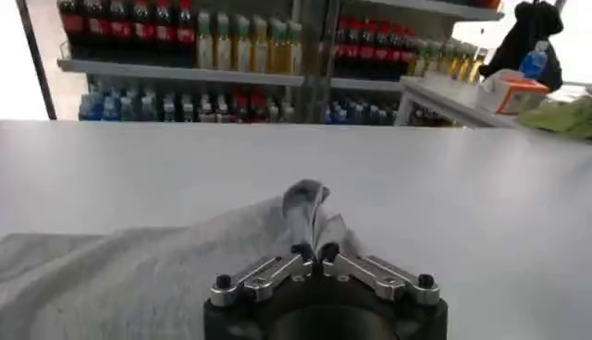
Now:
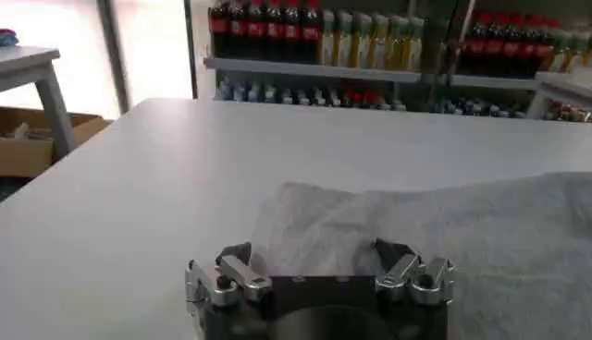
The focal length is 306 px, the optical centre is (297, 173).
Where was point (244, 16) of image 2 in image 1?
[104, 13]
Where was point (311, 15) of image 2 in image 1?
[184, 15]
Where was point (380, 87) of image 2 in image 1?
[268, 88]
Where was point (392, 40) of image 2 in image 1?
[273, 43]
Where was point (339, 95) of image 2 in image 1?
[226, 99]
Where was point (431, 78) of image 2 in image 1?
[312, 82]
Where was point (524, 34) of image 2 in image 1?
[391, 41]
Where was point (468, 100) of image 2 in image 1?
[352, 101]
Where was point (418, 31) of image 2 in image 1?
[297, 36]
